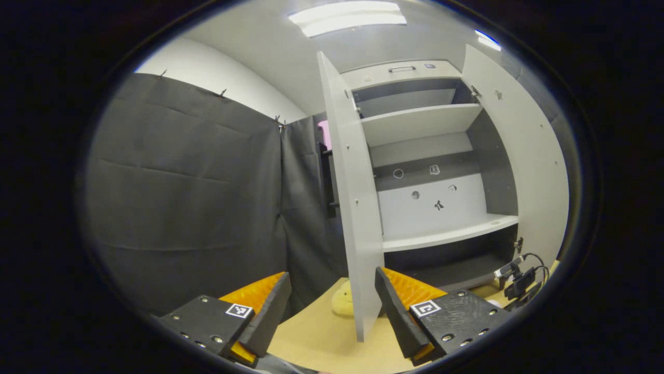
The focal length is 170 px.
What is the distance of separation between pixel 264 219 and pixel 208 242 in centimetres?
42.8

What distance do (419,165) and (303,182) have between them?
734 mm

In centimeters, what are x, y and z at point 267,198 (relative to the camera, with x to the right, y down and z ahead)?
(-43.6, 6.8, 107.0)

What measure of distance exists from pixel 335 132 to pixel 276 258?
1.023 m

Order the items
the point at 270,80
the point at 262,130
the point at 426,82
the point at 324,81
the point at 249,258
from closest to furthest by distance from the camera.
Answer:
the point at 324,81
the point at 426,82
the point at 249,258
the point at 262,130
the point at 270,80

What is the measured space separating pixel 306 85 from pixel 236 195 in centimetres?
213.1

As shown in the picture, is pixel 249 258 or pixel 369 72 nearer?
pixel 369 72

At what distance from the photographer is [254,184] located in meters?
1.008

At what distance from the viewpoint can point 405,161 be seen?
0.682 m

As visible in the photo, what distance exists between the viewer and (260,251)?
0.894 m

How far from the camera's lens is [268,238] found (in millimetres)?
980

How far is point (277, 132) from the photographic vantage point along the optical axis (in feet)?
4.357

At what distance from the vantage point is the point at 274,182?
1166 millimetres

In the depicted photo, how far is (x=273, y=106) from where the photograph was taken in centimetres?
192.8

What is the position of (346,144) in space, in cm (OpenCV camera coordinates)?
(2.7, -9.1, 28.3)

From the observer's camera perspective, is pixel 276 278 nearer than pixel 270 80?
Yes

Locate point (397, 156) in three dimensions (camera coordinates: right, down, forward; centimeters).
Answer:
(30.1, -17.2, 69.9)

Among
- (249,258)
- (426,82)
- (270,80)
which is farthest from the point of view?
(270,80)

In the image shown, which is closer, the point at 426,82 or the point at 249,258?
the point at 426,82

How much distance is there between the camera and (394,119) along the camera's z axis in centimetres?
51.3

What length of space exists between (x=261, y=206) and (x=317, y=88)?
2162 millimetres

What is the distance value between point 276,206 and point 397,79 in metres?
1.103

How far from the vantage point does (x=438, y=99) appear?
55.6cm
